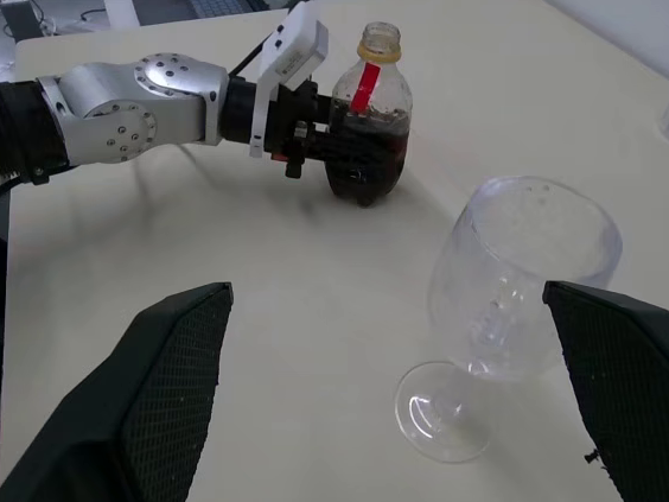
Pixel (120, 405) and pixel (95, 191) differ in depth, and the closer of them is pixel (120, 405).
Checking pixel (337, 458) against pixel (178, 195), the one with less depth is pixel (337, 458).
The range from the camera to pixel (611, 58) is 63.5 cm.
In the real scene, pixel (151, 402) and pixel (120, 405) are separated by 0.6 cm, point to point.
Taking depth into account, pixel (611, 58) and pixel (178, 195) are 60.8 cm apart.
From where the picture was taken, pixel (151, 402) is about 6.4 cm away.
